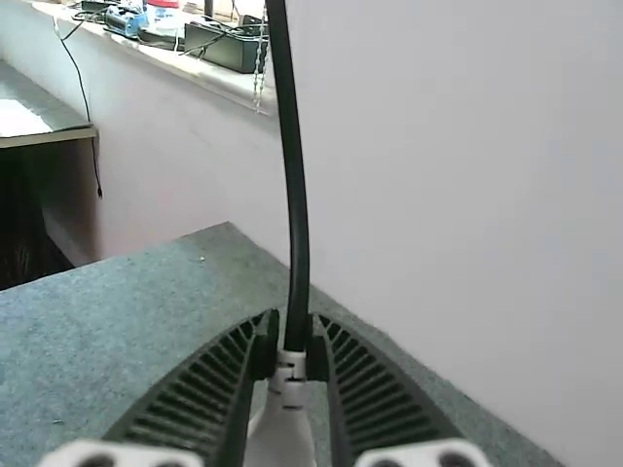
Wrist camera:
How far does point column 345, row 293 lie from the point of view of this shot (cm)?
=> Approximately 65.8 cm.
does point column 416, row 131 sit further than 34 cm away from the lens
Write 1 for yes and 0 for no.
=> 1
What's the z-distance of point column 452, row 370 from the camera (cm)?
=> Roughly 55.8 cm.
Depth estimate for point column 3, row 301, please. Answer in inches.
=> Roughly 22.6 in from the viewpoint.
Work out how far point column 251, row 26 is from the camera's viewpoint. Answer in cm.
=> Roughly 71.7 cm.
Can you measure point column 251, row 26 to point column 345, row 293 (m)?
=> I get 0.456 m.
